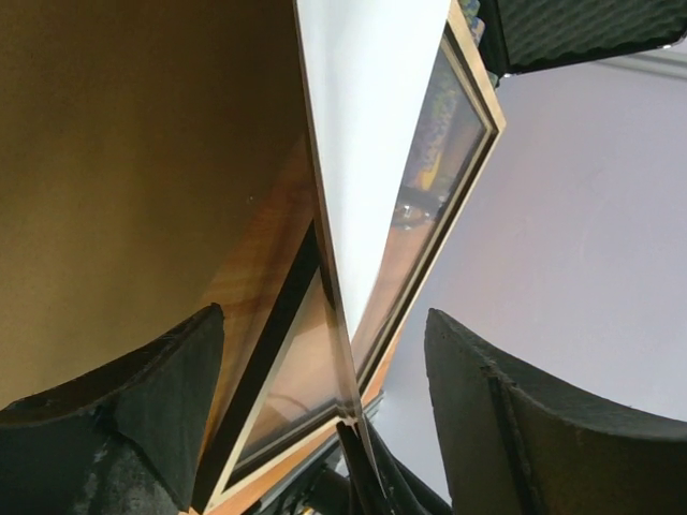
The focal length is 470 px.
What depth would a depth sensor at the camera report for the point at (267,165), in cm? Approximately 30.6 cm
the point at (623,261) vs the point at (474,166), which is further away The point at (623,261)
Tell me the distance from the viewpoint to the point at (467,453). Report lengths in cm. Approximately 10.4 cm
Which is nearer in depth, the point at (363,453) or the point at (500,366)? The point at (500,366)
